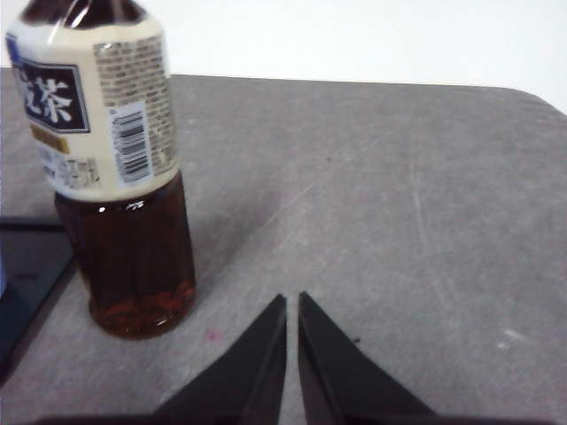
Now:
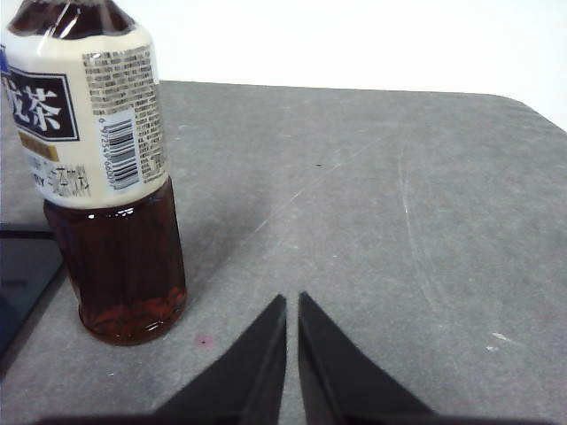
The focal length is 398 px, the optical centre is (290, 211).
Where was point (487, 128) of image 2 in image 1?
[501, 123]
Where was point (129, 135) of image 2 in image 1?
[140, 128]
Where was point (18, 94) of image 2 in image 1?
[29, 85]
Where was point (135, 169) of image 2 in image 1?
[145, 162]
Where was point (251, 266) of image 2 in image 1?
[260, 261]
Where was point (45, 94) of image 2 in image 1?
[56, 85]
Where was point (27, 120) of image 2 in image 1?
[39, 112]
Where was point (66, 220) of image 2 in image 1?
[77, 212]
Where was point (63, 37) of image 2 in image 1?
[74, 27]
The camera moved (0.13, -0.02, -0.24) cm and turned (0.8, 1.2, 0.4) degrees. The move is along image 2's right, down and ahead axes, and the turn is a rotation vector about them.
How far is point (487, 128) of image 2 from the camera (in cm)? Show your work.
Same point in image 1: (501, 123)
Lens distortion: small
Without the rotation = (501, 123) rotated by (-0.8, -1.2, -0.4) degrees = (489, 128)
Parallax in x = 489 - 487 = 2 px, too small to triangulate
Depth: about 57.1 cm
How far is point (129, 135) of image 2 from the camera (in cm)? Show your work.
Same point in image 1: (140, 128)
Lens distortion: small
Without the rotation = (140, 128) rotated by (-0.8, -1.2, -0.4) degrees = (130, 134)
Parallax in x = 130 - 129 = 1 px, too small to triangulate
Depth: about 17.6 cm
